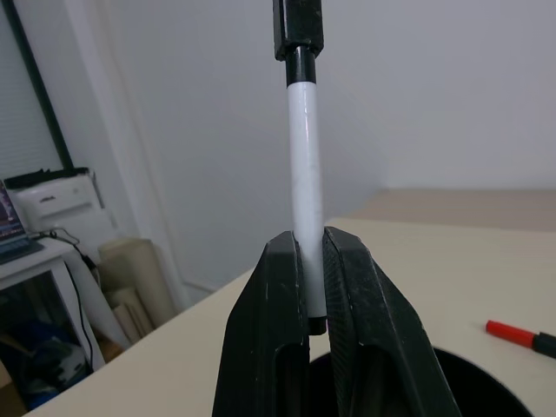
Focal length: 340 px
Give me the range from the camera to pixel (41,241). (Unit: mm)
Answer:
About 1087mm.
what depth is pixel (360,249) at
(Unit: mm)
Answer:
About 79mm.
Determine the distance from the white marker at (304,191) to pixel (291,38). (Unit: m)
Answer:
About 0.045m.
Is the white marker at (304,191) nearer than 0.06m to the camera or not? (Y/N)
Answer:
N.
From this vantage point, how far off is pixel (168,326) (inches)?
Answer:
About 15.6in.
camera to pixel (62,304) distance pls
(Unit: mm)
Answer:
About 1021mm.
